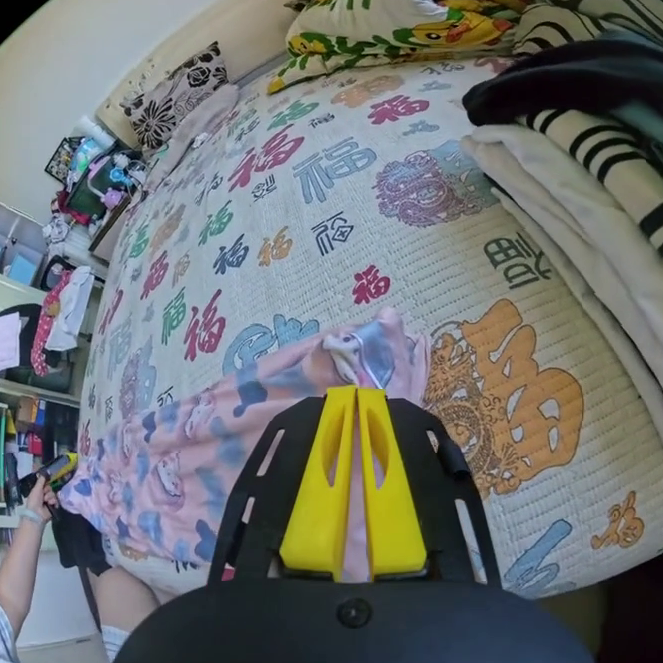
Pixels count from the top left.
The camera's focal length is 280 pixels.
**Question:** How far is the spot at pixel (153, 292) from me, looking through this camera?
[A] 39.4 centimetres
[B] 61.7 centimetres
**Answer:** B

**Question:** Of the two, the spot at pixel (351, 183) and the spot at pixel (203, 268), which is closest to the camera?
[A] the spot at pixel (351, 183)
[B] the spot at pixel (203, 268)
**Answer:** A

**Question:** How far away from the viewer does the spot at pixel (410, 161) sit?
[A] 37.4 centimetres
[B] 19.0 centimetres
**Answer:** A

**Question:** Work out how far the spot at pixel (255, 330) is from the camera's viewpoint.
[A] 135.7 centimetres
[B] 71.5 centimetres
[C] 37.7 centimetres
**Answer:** C

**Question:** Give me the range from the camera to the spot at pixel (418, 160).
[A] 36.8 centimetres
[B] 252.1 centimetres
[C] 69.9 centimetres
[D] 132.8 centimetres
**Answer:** A

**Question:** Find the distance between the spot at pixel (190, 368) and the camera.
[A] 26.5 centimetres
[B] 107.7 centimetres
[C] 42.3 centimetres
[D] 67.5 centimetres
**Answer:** C

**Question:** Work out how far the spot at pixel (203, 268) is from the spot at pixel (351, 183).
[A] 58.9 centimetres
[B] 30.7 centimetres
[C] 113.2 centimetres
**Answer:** B

